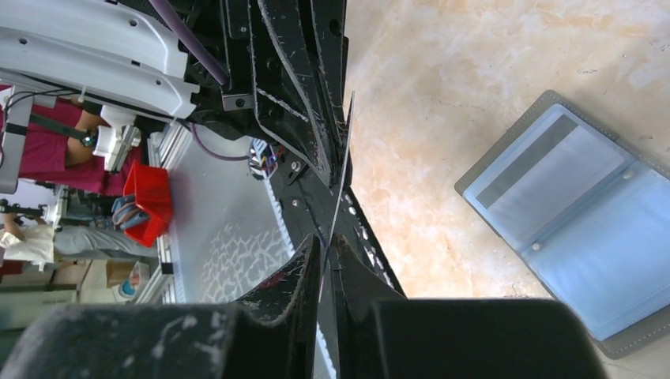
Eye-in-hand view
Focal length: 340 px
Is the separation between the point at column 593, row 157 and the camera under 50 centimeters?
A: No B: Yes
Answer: B
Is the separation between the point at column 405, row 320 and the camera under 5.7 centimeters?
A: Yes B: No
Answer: A
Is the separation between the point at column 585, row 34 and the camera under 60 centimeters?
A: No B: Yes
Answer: B
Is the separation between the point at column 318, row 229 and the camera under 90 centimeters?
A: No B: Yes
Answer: B
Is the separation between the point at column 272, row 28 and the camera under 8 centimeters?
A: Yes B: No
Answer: B
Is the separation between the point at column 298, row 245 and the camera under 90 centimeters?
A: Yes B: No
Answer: A
